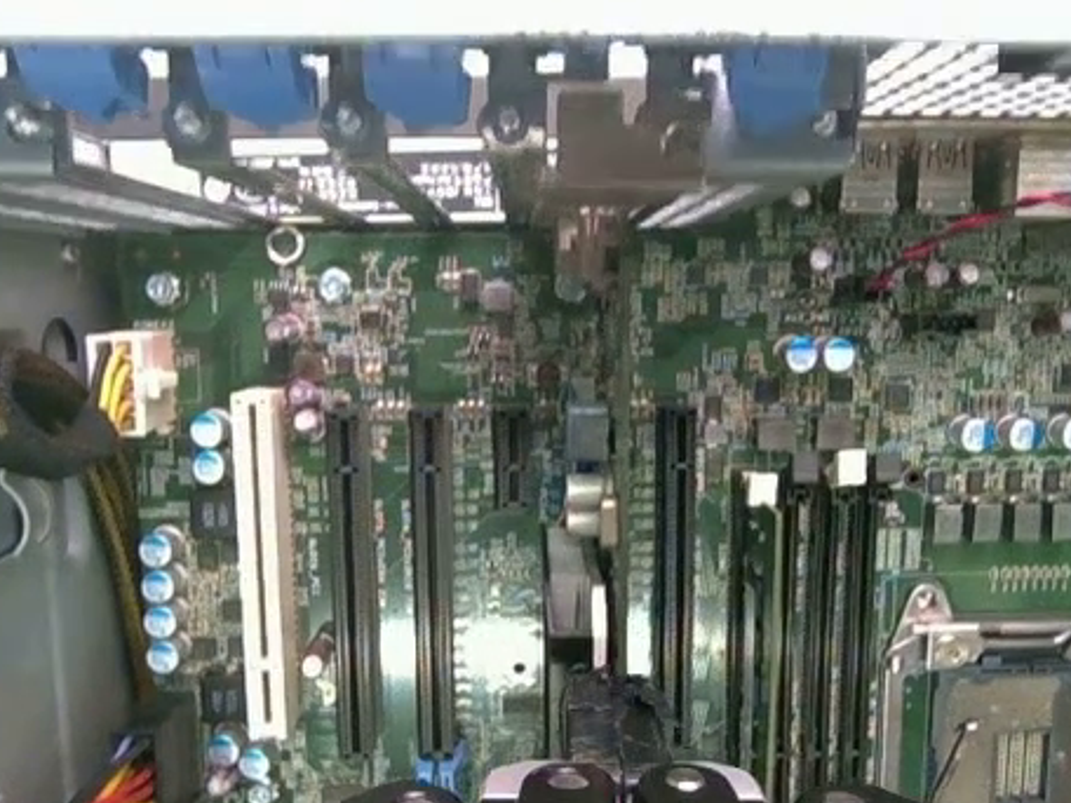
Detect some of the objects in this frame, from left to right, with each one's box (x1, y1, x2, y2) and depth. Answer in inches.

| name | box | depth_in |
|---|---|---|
| blue plastic clip | [12, 45, 148, 122] | 4.2 |
| white power connector | [85, 329, 178, 437] | 8.3 |
| blue capacitor | [139, 526, 186, 568] | 8.9 |
| blue capacitor | [141, 564, 186, 606] | 8.9 |
| blue capacitor | [146, 634, 190, 676] | 9.0 |
| blue plastic clip | [193, 45, 319, 129] | 4.2 |
| blue capacitor | [193, 448, 228, 486] | 8.8 |
| white expansion slot | [230, 387, 301, 740] | 8.7 |
| black memory slot | [326, 411, 380, 756] | 9.3 |
| blue plastic clip | [362, 42, 472, 131] | 4.2 |
| black memory slot | [409, 409, 456, 756] | 9.1 |
| black memory slot | [491, 409, 531, 510] | 9.0 |
| black memory slot | [651, 406, 698, 721] | 9.3 |
| blue plastic clip | [723, 45, 829, 139] | 4.3 |
| blue capacitor | [822, 336, 857, 373] | 8.8 |

